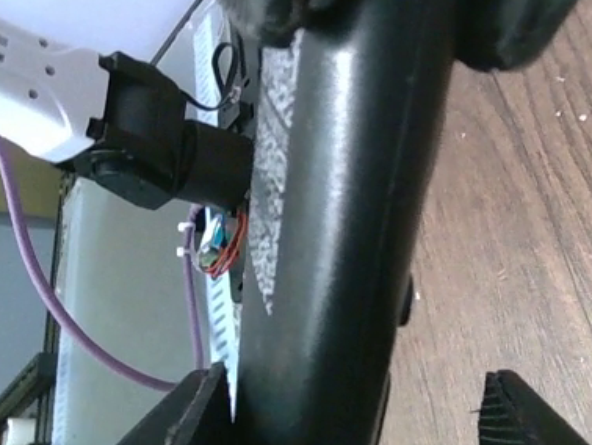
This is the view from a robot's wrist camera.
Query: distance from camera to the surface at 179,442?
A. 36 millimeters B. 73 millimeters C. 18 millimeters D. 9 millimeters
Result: B.
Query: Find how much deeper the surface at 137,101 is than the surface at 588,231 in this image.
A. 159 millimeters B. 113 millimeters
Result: A.
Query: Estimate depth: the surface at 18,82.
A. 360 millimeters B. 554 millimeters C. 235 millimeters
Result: A.
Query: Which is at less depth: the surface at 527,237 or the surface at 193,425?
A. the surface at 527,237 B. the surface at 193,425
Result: B.
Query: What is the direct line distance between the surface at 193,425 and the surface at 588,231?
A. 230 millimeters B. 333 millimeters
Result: A.
